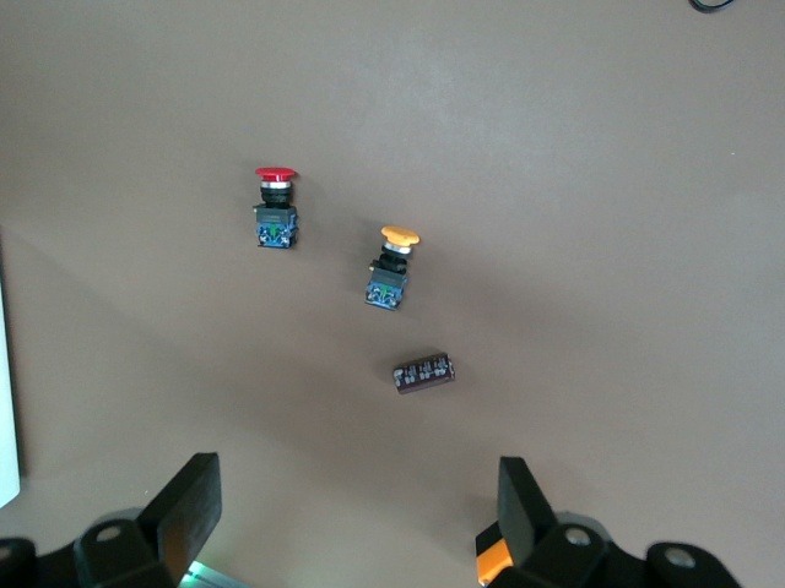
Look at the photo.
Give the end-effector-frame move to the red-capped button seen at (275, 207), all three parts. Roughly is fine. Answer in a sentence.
Getting the fingertips onto the red-capped button seen at (275, 207) requires moving 11 cm left, 11 cm up and 32 cm forward.
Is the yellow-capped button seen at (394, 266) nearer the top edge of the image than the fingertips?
Yes.
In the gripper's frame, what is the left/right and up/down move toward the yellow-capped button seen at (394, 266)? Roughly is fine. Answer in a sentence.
The alignment correction needed for the yellow-capped button seen at (394, 266) in the end effector's frame is 1 cm right and 5 cm up.
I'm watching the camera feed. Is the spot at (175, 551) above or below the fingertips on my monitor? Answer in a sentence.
In the camera image, the spot at (175, 551) is below the fingertips.
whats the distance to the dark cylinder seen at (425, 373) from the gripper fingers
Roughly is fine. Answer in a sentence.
The Euclidean distance from the gripper fingertips to the dark cylinder seen at (425, 373) is 34 cm.
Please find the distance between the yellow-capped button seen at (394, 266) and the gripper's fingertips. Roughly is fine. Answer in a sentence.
The gap from the gripper tips to the yellow-capped button seen at (394, 266) is around 32 cm.
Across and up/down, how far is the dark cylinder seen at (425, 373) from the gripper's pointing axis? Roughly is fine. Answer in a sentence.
To line the gripper up with the dark cylinder seen at (425, 373) in its own frame, it should move 5 cm right and 6 cm down.
